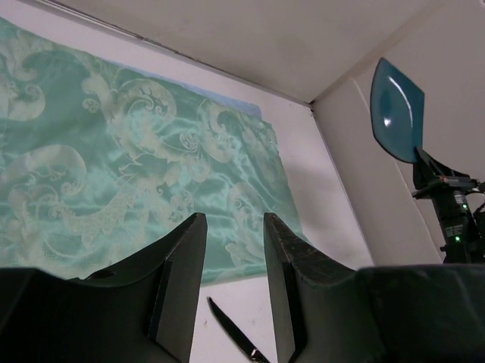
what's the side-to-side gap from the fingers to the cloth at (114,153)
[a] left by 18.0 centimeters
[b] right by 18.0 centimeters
[a]
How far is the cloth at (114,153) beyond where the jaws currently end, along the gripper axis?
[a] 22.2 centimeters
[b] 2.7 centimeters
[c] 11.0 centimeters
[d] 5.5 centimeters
[a]
